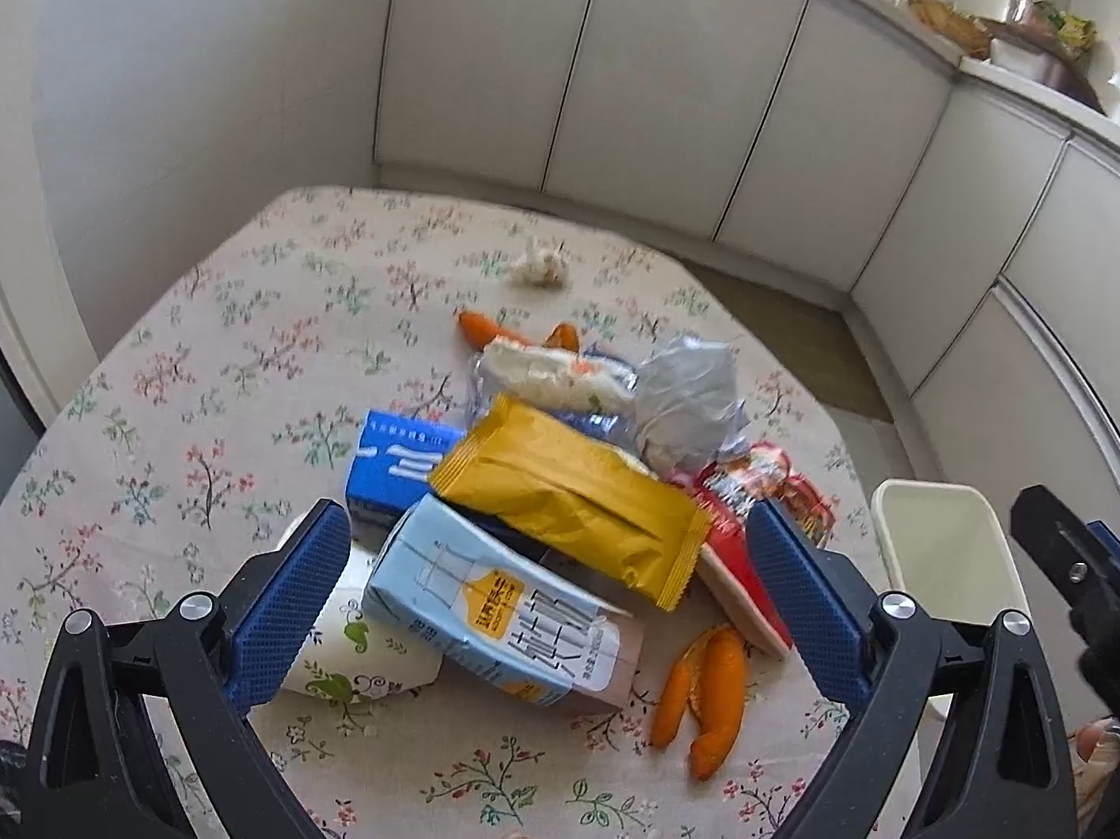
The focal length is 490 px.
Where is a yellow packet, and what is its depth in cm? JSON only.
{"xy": [561, 487], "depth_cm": 22.1}
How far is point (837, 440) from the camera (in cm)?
36.9
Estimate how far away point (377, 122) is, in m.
0.920
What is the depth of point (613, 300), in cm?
44.1
